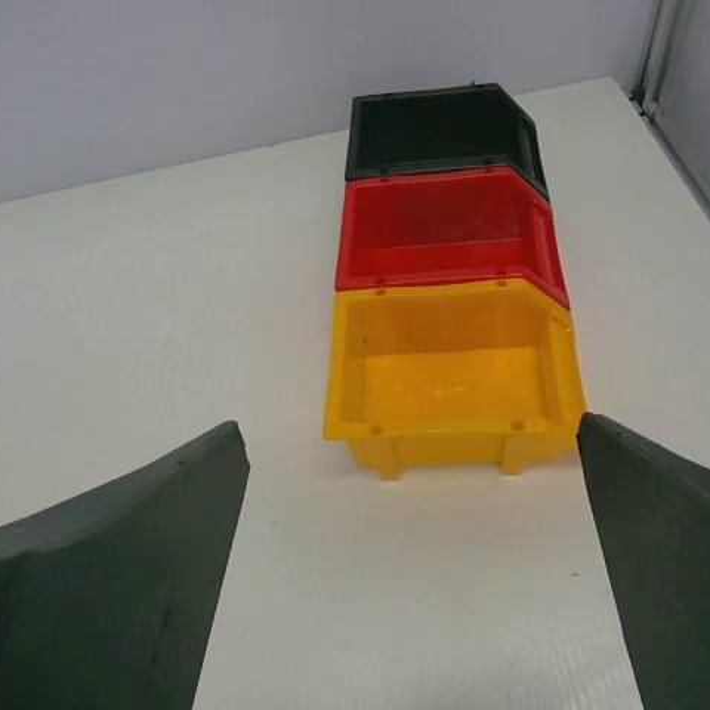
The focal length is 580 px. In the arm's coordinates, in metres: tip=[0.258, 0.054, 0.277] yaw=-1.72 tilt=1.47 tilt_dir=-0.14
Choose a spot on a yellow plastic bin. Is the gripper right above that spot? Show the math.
Yellow plastic bin: pixel (460, 373)
Spot straight below the gripper: (457, 616)
Error right in the picture: about 0.009 m
Error up in the picture: about 0.180 m
Picture right, in the arm's axes = (cos(yaw), sin(yaw)) = (cos(-1.72), sin(-1.72)) = (-0.149, -0.989)
Picture up, in the arm's axes = (-sin(yaw), cos(yaw)) = (0.989, -0.149)
Move = error right * picture right + error up * picture up = 0.009 * (-0.149, -0.989) + 0.180 * (0.989, -0.149) = (0.177, -0.036) m
Goal = tip + move = (0.258, 0.054) + (0.177, -0.036) = (0.435, 0.018) m
Length of the move = sqrt(0.177^2 + (-0.036)^2) = 0.181 m
Lined up (within 0.02 m)? 0.181 >= 0.02, so no
